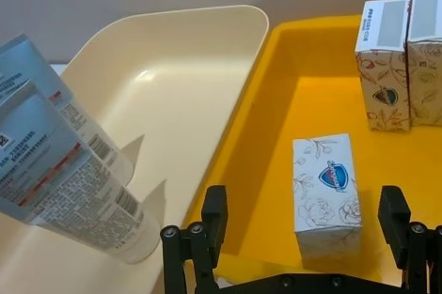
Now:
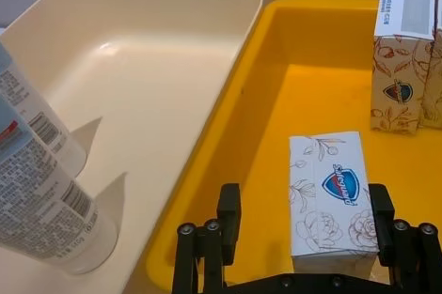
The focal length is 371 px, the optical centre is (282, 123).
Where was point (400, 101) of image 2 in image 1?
[389, 104]
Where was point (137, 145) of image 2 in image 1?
[174, 156]
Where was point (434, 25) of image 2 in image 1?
[405, 38]
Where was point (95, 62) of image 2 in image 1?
[137, 88]
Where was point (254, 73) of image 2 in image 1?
[263, 89]
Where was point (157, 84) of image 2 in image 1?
[188, 102]
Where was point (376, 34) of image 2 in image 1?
[357, 50]
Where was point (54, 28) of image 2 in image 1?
[102, 63]
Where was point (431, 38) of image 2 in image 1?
[401, 50]
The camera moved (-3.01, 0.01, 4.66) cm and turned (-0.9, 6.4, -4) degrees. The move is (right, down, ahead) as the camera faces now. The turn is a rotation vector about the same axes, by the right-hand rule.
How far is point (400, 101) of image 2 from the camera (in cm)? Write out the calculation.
Match in image 1: (389, 104)
Lens distortion: small
Corrected for the turn = (389, 104) rotated by (0.9, -6.4, 4) degrees = (347, 105)
Shift in x = 347 - 400 = -53 px
Pixels from centre = 347 - 282 = 65 px
Depth = (focal length * move right - pixels from centre * move ahead) / shift = (371 * (-3.01) - 65 * 4.66) / (-53) = (-1116.71 - 302.9) / (-53) = -1419.61 / (-53) = 26.8 cm
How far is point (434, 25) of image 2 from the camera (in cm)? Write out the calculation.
Match in image 1: (405, 38)
Lens distortion: small
Corrected for the turn = (405, 38) rotated by (0.9, -6.4, 4) degrees = (366, 42)
Shift in x = 366 - 434 = -68 px
Pixels from centre = 366 - 282 = 84 px
Depth = (focal length * move right - pixels from centre * move ahead) / shift = (371 * (-3.01) - 84 * 4.66) / (-68) = (-1116.71 - 391.44) / (-68) = -1508.15 / (-68) = 22.2 cm
